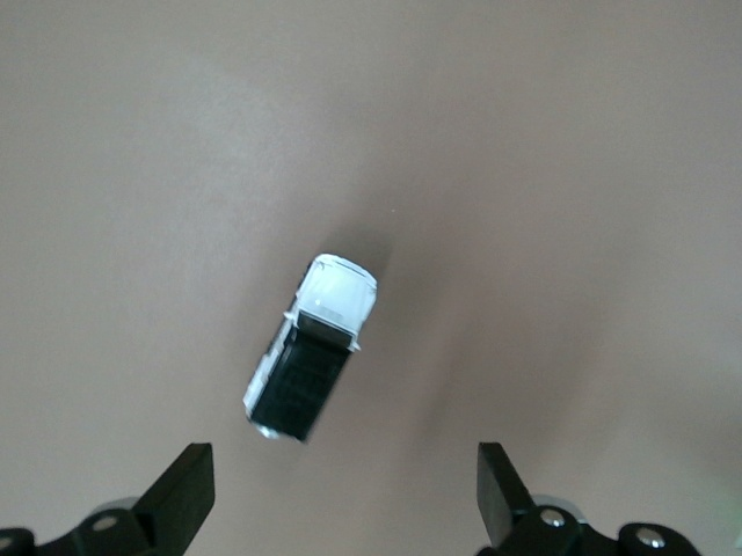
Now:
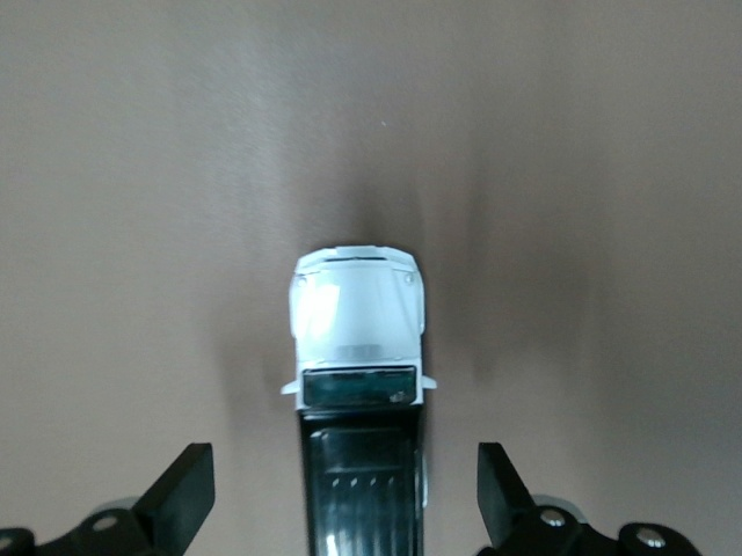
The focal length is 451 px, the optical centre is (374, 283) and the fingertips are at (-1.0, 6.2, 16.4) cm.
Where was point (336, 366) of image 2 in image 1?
[316, 315]
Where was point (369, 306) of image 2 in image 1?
[346, 294]
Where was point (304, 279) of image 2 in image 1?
[322, 265]
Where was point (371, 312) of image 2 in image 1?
[346, 297]
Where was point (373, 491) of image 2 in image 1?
[308, 384]
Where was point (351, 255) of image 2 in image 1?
[349, 266]
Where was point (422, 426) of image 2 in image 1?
[345, 365]
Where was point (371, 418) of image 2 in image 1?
[326, 344]
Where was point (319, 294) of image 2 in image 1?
[325, 276]
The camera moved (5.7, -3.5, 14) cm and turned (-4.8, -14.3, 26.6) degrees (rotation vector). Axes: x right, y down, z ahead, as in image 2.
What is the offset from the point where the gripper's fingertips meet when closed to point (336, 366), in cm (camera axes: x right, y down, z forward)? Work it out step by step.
Same point in image 1: (316, 315)
Lens distortion: small
Corrected for the turn = (316, 315) rotated by (4.8, 14.3, -26.6) degrees = (437, 275)
Parallax in x = 437 - 336 = 101 px
Pixels from centre = 437 - 374 = 63 px
Depth = (focal length × move right - pixels from centre × move ahead) / parallax = (451 × 5.7 - 63 × 14) / 101 = (2570.7 - 882) / 101 = 1688.7 / 101 = 16.7 cm
Right of the camera = (x - centre x) × depth / focal length = (336 - 374) × 16.7 / 451 = -1.4 cm
Down from the camera = (y - centre y) × depth / focal length = (366 - 283) × 16.7 / 451 = 3.1 cm
Offset = (right, down, depth) - fingertips = (-1.4, 3.1, 16.7) - (-1.0, 6.2, 16.4) = (-0.4, -3.1, 0.3) cm
Would the fingertips close on that exact spot? no
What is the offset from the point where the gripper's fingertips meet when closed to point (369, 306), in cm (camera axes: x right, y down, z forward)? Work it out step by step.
Same point in image 1: (346, 294)
Lens distortion: small
Corrected for the turn = (346, 294) rotated by (4.8, 14.3, -26.6) degrees = (455, 243)
Parallax in x = 455 - 369 = 86 px
Pixels from centre = 455 - 374 = 81 px
Depth = (focal length × move right - pixels from centre × move ahead) / parallax = (451 × 5.7 - 81 × 14) / 86 = (2570.7 - 1134) / 86 = 1436.7 / 86 = 16.7 cm
Right of the camera = (x - centre x) × depth / focal length = (369 - 374) × 16.7 / 451 = -0.2 cm
Down from the camera = (y - centre y) × depth / focal length = (306 - 283) × 16.7 / 451 = 0.9 cm
Offset = (right, down, depth) - fingertips = (-0.2, 0.9, 16.7) - (-1.0, 6.2, 16.4) = (0.8, -5.3, 0.3) cm
Would the fingertips close on that exact spot? no
